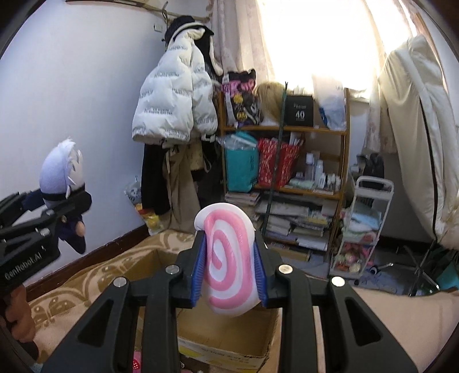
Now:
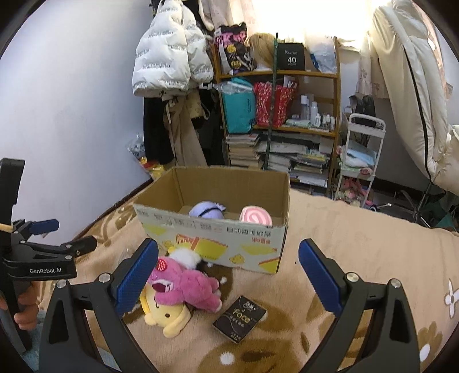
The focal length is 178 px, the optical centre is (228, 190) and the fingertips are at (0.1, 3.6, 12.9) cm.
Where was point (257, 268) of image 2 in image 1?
[235, 370]
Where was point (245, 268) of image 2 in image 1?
[223, 368]
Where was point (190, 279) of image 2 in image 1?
out of view
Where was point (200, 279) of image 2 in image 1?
out of view
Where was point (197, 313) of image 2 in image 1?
out of view
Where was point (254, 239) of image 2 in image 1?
[231, 359]
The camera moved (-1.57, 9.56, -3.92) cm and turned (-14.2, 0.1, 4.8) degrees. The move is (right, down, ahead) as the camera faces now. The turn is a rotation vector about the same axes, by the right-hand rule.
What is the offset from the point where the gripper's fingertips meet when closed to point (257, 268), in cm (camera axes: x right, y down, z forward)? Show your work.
Match in image 1: (235, 370)
Lens distortion: too large to triangulate
Estimated depth: about 25.9 cm
Right of the camera: about 4.6 cm
Down from the camera: about 12.3 cm
From the fingertips = (right, down, depth) - fingertips = (4.6, 12.3, 25.9) - (0.1, 3.6, 12.9) = (4.5, 8.7, 13.0) cm
If I closed now, would that point be between the fingertips? no
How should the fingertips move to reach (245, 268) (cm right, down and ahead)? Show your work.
Match in image 1: (223, 368)
Lens distortion: too large to triangulate
Estimated depth: about 26.8 cm
Right of the camera: about 2.8 cm
Down from the camera: about 12.7 cm
From the fingertips = (right, down, depth) - fingertips = (2.8, 12.7, 26.8) - (0.1, 3.6, 12.9) = (2.7, 9.1, 13.9) cm
If I closed now, would that point be between the fingertips? no
